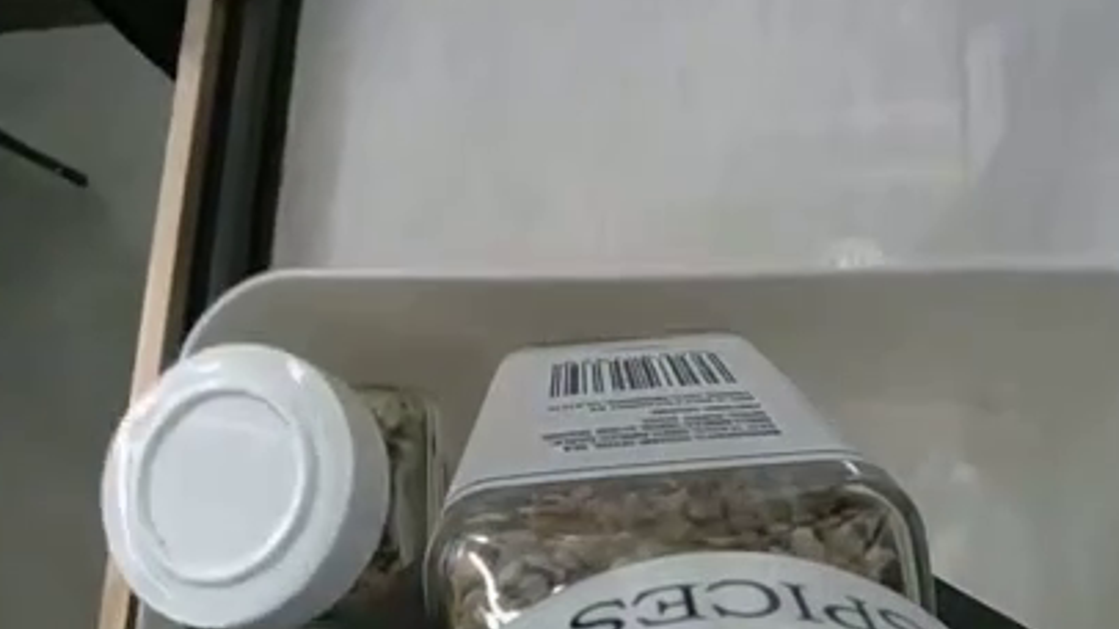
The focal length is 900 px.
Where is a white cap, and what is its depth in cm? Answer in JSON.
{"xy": [249, 481], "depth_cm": 11.8}
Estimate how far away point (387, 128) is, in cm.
25.5
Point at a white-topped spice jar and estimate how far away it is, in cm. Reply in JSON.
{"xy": [651, 448], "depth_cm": 8.4}
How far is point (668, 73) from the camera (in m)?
0.240
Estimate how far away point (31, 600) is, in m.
1.255
